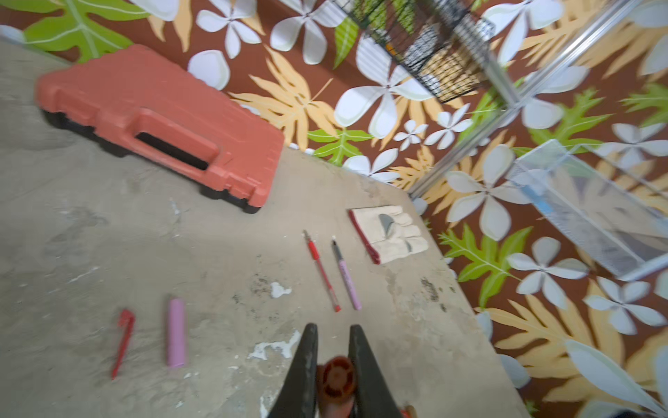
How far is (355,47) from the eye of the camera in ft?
1.535

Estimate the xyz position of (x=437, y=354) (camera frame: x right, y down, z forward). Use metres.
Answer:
(0.196, 0.257, 0.435)

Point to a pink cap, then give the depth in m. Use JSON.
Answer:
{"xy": [176, 336], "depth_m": 0.219}

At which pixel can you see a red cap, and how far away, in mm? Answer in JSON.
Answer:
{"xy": [122, 340], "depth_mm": 207}

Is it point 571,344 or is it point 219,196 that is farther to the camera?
point 571,344

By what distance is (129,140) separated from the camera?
282 mm

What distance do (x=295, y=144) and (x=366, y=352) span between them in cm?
56.9

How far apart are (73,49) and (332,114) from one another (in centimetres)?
44.8

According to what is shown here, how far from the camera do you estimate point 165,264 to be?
0.262 m

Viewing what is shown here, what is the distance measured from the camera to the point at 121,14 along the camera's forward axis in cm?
34.7

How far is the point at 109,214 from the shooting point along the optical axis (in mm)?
259

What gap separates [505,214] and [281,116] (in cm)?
64.6

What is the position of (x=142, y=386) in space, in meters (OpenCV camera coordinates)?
(-0.162, 0.143, 0.199)

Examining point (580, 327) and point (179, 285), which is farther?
point (580, 327)

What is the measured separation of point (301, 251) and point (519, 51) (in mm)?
681

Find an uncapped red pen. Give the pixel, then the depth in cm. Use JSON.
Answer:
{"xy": [322, 275], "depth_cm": 38.4}

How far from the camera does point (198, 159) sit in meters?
0.332

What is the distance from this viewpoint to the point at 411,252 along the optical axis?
22.73 inches

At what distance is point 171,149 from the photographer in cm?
31.7
